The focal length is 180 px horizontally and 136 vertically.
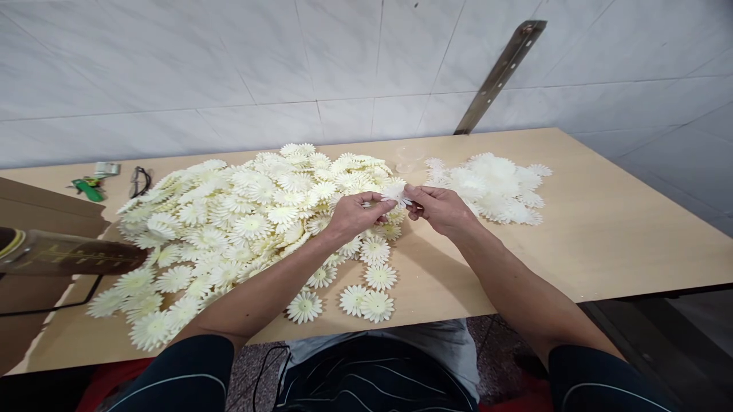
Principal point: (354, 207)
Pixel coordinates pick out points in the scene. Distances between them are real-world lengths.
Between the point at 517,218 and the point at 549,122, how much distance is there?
1.793 feet

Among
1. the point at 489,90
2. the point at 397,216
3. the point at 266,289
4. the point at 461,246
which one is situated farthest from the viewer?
the point at 489,90

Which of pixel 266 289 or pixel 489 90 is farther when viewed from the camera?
pixel 489 90

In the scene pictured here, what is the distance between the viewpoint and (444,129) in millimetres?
589

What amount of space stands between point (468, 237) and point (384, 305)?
198mm

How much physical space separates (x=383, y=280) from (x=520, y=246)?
292mm

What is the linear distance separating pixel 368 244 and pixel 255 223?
0.217 meters

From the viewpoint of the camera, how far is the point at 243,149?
0.574 metres

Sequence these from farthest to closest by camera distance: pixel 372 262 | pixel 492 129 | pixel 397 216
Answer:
1. pixel 492 129
2. pixel 397 216
3. pixel 372 262

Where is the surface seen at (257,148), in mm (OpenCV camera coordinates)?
(-311, -253, 572)

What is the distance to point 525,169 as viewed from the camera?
0.479 m

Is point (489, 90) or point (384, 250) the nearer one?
point (384, 250)

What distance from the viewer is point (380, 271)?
13.08 inches

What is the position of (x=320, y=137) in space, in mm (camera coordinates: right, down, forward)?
(-105, -294, 563)

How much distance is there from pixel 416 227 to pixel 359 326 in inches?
9.95

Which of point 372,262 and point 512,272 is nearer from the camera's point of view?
point 512,272

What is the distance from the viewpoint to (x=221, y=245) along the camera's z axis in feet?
1.052

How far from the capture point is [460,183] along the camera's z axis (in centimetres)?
37.9

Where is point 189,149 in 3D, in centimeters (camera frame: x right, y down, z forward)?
(-50.2, -23.6, 54.4)

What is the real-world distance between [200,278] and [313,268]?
21.8 centimetres

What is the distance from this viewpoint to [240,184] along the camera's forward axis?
31.9 cm

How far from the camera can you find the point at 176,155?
546mm

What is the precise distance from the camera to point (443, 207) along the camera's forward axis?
262 mm
